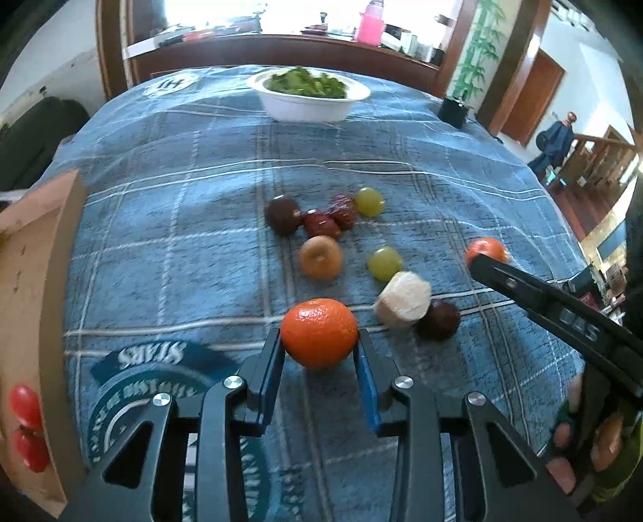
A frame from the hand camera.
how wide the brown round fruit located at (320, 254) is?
1.0 inches
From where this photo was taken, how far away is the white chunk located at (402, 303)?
5.1 inches
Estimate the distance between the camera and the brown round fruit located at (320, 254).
5.7 inches
